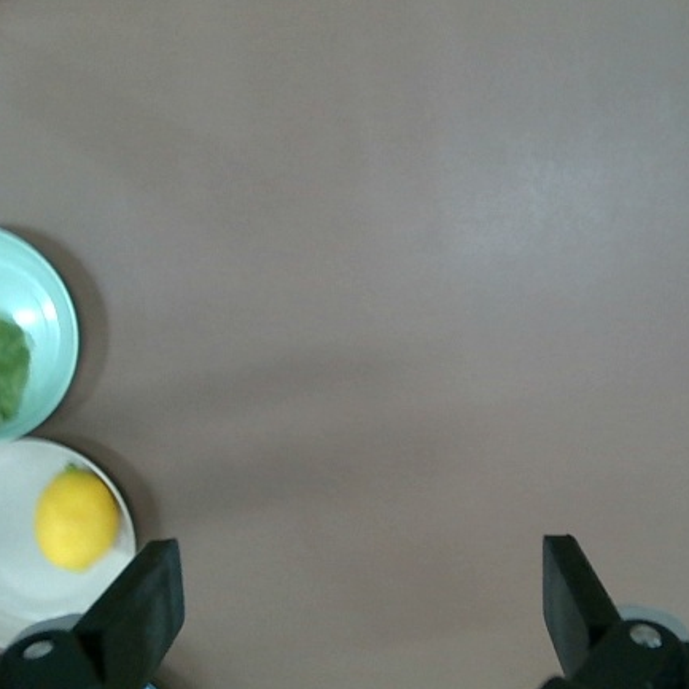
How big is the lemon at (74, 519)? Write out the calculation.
Physical span ≈ 7.6 cm
Opposite edges: (45, 490), (107, 551)
Apparent span = √((107 − 45)² + (551 − 490)²) = 87 px
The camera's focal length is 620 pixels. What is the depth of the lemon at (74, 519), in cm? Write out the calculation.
Distance = focal length × physical span ÷ apparent span = 620 × 7.6 ÷ 87 = 54.2 cm
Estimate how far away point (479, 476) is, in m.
0.57
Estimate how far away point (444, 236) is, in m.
0.55
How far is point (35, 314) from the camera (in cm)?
55.6
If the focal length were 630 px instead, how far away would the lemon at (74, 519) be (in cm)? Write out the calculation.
Distance = focal length × physical span ÷ apparent span = 630 × 7.6 ÷ 87 = 55.0 cm
